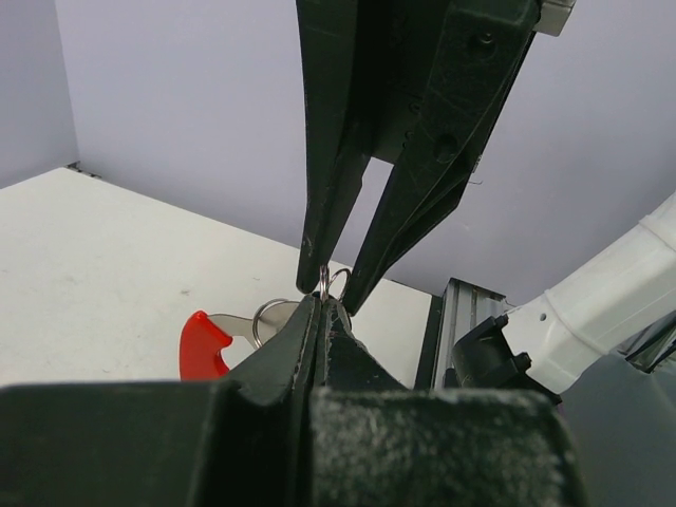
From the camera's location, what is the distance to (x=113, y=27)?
0.647 meters

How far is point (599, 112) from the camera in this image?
0.507 m

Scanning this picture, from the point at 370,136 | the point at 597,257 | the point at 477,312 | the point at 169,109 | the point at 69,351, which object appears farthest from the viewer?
the point at 169,109

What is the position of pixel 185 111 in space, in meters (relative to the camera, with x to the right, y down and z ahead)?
(-0.248, -0.242, 0.681)

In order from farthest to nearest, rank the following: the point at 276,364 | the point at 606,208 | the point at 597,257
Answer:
1. the point at 606,208
2. the point at 597,257
3. the point at 276,364

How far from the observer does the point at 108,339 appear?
0.463 metres

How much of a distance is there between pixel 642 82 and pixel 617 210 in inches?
6.40

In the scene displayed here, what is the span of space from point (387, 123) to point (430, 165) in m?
0.039

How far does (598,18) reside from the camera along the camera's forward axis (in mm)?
462

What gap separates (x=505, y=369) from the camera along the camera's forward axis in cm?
33.8

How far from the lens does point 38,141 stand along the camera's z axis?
70.5 cm

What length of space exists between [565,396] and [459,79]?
0.538 metres

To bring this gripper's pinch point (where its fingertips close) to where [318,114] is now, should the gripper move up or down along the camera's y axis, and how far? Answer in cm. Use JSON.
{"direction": "up", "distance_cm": 6.8}

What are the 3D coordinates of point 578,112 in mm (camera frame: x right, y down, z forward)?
(304, -183, 515)

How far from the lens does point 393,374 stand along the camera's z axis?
50.6cm

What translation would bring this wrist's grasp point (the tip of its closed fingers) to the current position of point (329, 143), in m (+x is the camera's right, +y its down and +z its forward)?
(0.003, -0.059, 0.002)

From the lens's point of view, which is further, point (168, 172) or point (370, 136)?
point (168, 172)

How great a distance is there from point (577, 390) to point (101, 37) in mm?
883

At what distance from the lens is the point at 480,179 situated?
23.40 inches

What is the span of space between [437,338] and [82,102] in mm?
727

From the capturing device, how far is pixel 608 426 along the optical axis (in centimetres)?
50.5

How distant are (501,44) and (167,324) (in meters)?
0.478

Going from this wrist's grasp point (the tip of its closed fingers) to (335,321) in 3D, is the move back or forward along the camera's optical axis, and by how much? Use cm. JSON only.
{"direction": "back", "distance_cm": 3.4}

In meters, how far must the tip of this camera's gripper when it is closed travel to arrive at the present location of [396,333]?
0.436

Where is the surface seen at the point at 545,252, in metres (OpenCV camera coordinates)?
(0.314, -0.008, 0.619)

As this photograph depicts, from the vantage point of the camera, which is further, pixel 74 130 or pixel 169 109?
pixel 74 130

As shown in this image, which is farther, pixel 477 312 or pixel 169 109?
pixel 169 109
